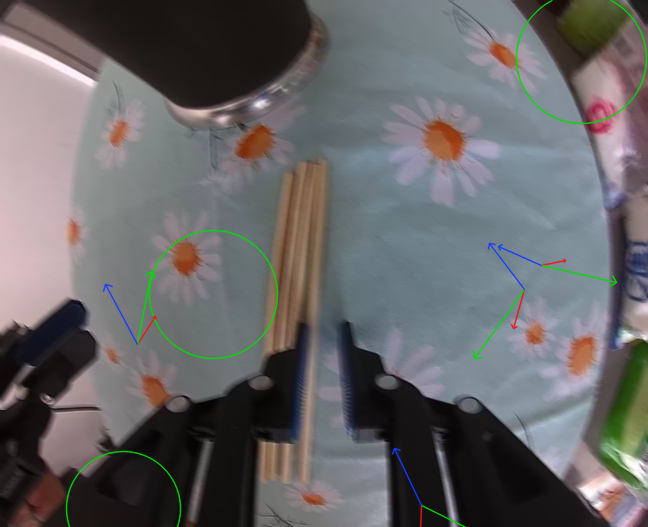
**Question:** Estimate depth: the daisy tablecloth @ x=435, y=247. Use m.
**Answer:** It's 0.121 meters away.

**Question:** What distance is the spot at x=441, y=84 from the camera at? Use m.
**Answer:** 0.117 meters, roughly.

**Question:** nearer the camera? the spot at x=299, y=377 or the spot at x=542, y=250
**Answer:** The spot at x=299, y=377, it seems.

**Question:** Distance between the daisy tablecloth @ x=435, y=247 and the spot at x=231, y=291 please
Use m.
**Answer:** It's about 0.106 meters.

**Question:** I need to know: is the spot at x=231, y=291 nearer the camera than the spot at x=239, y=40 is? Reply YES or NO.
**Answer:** NO.

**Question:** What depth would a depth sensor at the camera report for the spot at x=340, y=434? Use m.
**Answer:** Roughly 0.130 meters.

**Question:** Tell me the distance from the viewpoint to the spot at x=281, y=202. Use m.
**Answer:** 0.130 meters from the camera.

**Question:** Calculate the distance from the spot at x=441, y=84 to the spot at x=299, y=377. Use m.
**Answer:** approx 0.162 meters

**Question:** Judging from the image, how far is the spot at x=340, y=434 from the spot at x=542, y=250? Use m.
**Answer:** I get 0.152 meters.

